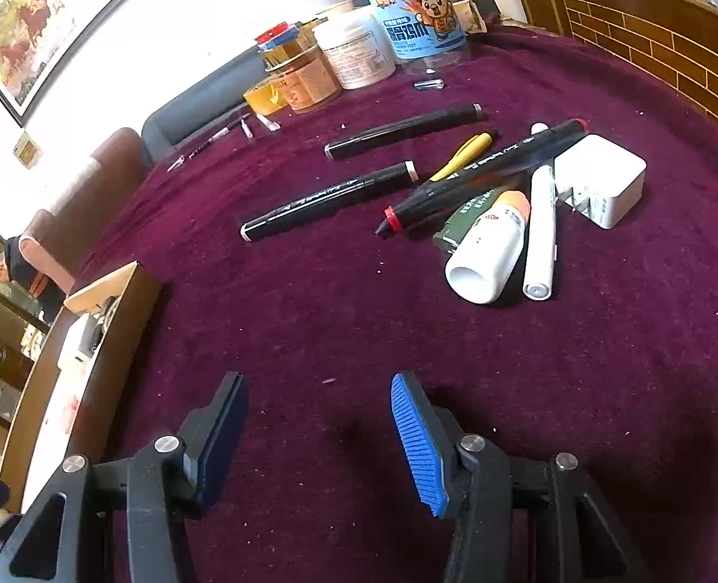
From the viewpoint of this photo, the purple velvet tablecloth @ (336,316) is 180 mm away.
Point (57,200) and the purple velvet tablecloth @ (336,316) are 1570 mm apart.
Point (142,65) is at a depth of 1205 mm.
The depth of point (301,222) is 246 mm.
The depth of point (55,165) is 1486 mm.
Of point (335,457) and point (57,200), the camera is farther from point (57,200).
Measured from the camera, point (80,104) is 1245 mm away.
